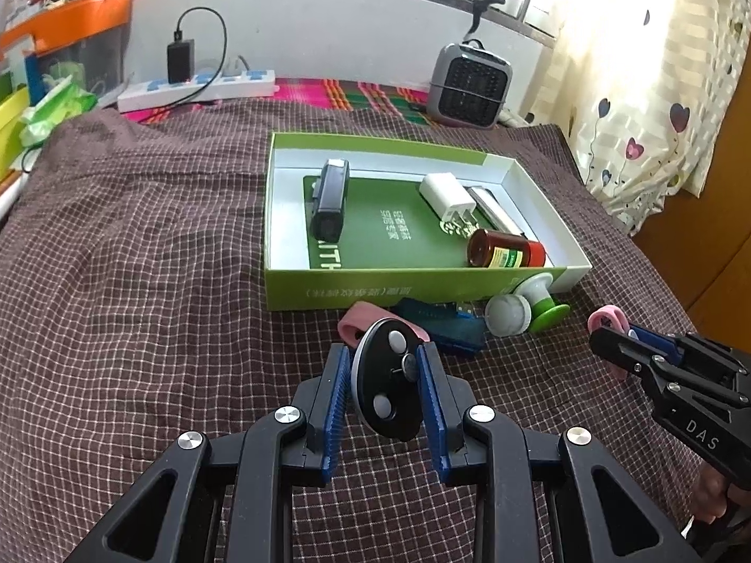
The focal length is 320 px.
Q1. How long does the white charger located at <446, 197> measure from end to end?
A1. close to 5.1 cm

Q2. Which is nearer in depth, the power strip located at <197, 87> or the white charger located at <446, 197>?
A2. Going with the white charger.

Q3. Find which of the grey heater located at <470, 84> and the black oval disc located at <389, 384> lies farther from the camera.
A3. The grey heater is the more distant one.

